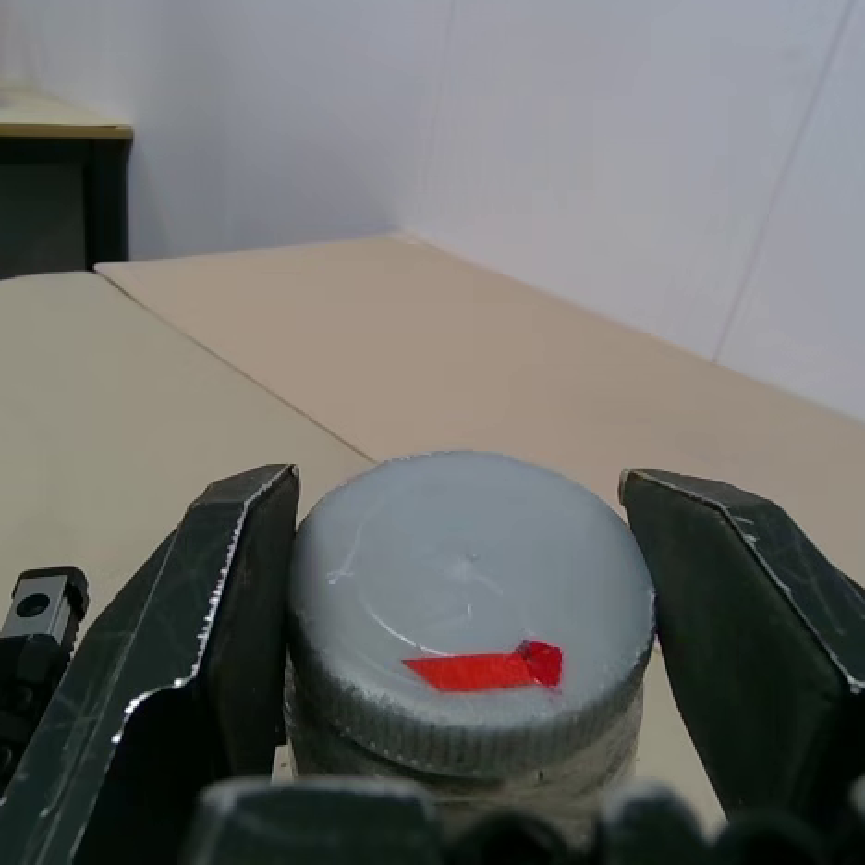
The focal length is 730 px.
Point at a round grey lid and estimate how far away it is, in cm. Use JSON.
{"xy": [461, 605], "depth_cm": 7.7}
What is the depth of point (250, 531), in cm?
7.3
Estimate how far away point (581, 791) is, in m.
0.076
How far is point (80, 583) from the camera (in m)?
0.171
